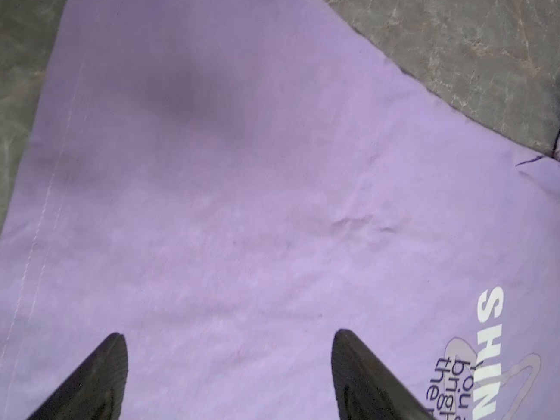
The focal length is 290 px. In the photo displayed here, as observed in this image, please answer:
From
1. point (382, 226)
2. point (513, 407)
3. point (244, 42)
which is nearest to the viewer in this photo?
point (244, 42)

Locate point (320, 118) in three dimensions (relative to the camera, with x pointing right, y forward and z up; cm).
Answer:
(2.4, 18.4, 5.4)

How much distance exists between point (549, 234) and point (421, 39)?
0.732ft

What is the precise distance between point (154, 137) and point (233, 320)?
0.109 meters

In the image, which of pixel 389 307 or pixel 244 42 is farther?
pixel 389 307

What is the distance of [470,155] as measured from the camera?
25.2cm

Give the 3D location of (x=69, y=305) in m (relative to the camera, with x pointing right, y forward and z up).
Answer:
(-0.105, 0.132, -0.045)

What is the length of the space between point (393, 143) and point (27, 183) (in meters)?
0.219

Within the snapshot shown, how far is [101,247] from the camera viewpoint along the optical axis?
0.135 meters

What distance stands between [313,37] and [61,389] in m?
0.190

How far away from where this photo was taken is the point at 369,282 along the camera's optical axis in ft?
0.724

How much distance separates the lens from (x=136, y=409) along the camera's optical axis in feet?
0.508

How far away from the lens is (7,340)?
12.1 centimetres

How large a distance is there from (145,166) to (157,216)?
0.083ft

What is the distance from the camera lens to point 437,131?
232mm

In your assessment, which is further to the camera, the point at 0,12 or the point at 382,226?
the point at 382,226

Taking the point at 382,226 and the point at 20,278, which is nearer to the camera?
the point at 20,278

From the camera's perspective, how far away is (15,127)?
11.0cm

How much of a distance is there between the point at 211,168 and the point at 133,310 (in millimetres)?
83

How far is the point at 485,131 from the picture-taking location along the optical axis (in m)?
0.256

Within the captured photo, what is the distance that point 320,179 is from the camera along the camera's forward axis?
7.49 inches

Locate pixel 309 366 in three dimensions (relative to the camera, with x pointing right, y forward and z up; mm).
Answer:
(17, 206, -97)

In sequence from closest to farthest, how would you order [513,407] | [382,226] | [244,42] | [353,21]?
[244,42] → [353,21] → [382,226] → [513,407]
